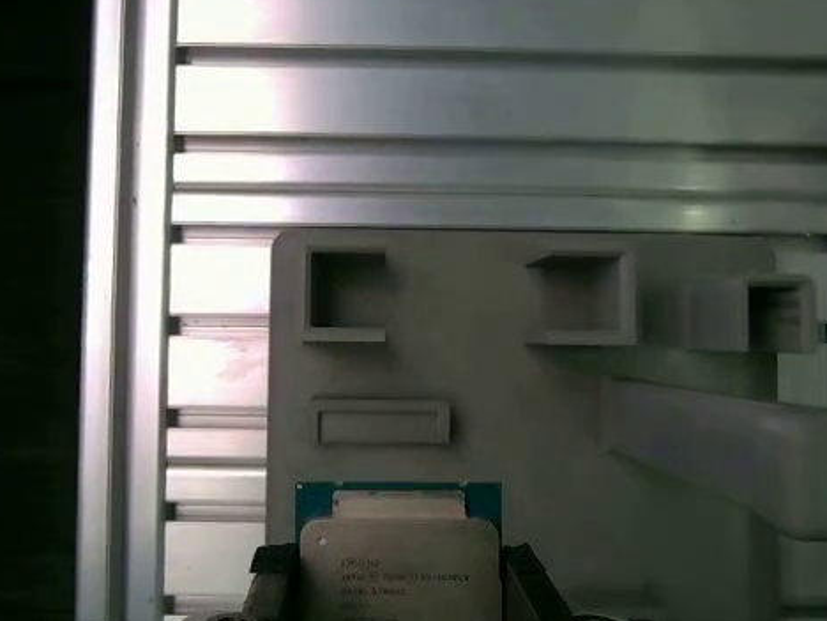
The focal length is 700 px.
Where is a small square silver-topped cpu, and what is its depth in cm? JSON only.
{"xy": [402, 609], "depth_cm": 14.7}
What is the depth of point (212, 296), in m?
0.31
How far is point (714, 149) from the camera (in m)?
0.31
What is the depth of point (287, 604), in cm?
13.3
